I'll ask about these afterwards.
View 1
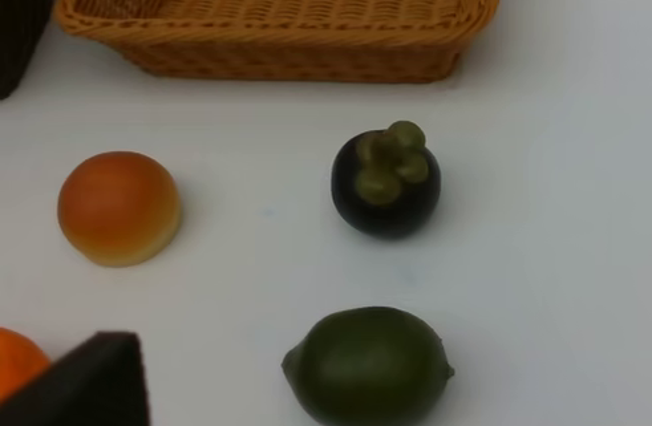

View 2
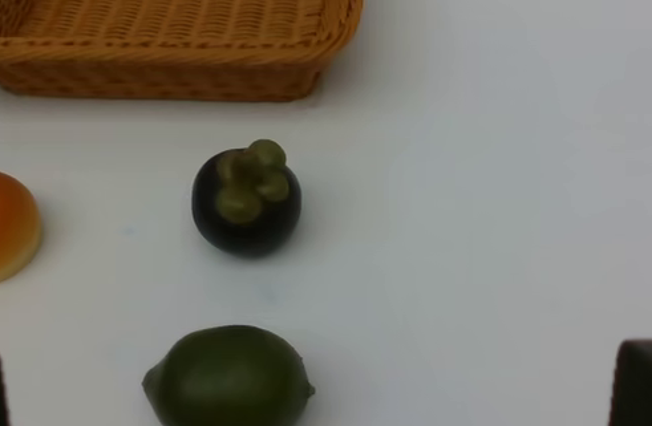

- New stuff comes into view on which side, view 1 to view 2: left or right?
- right
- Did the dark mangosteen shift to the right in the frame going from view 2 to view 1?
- yes
